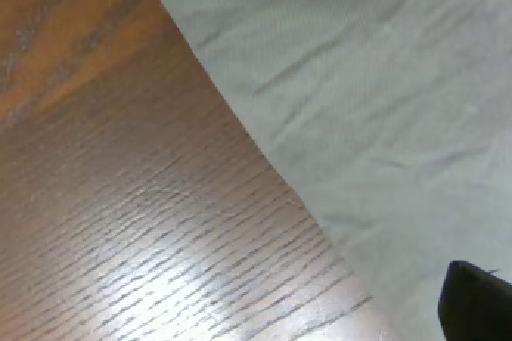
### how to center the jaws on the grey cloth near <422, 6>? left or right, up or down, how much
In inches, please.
3 in right; 1 in up

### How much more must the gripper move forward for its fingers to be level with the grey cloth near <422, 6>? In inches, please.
Around 5 in

